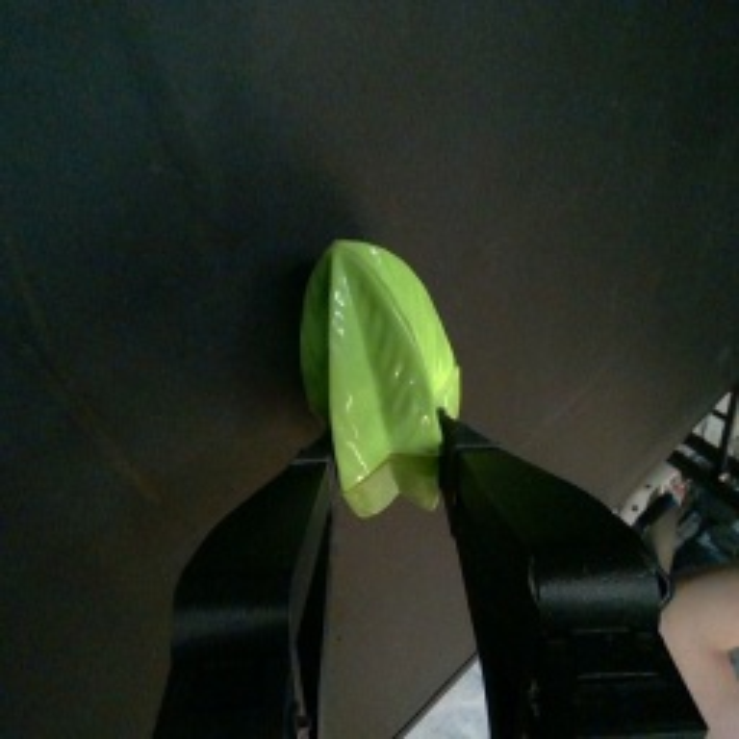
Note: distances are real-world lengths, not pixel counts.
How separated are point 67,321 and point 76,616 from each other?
7.4 cm

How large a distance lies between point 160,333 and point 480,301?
114 mm

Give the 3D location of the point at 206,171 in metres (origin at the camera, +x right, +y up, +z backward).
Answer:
(-0.041, 0.038, -0.113)

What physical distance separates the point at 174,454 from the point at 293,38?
0.094 m

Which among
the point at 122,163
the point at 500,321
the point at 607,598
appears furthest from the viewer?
the point at 500,321

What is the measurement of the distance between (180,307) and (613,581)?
4.34 inches

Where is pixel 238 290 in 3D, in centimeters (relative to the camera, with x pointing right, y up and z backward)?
(-3.8, 1.8, -12.8)

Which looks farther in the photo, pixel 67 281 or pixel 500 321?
pixel 500 321

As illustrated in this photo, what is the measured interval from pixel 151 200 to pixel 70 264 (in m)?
0.022

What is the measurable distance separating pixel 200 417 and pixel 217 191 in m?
0.051

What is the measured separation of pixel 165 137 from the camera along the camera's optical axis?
0.107 meters

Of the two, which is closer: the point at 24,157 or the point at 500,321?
the point at 24,157

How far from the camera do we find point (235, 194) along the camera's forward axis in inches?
4.67

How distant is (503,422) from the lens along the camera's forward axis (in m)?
0.210

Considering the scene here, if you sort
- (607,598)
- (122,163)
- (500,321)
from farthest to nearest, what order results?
(500,321)
(122,163)
(607,598)

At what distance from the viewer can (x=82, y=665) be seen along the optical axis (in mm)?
147

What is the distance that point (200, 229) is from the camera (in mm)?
117

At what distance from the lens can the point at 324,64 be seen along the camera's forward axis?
0.118 m

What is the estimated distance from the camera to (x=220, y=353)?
0.433 ft

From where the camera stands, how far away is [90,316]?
11.2cm

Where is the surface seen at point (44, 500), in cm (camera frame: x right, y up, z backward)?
(-8.9, -2.6, -12.2)

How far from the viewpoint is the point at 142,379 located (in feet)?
0.406
